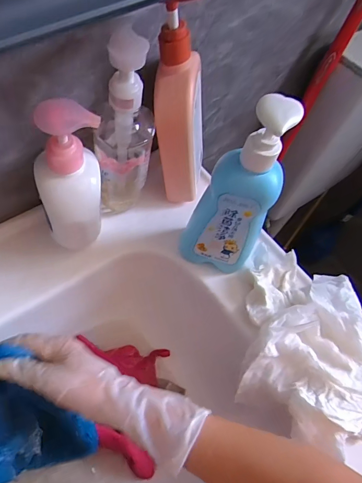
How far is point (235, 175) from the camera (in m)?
0.323
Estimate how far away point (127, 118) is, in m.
0.351
